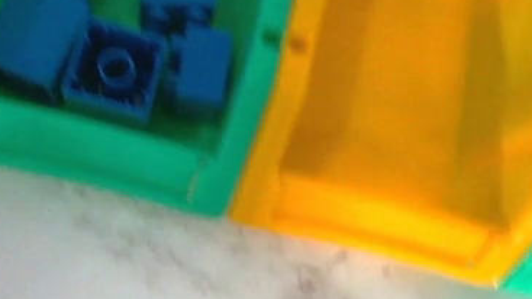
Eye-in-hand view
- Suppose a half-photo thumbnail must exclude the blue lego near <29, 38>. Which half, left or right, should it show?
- Right
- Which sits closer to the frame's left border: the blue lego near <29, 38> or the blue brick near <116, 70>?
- The blue lego
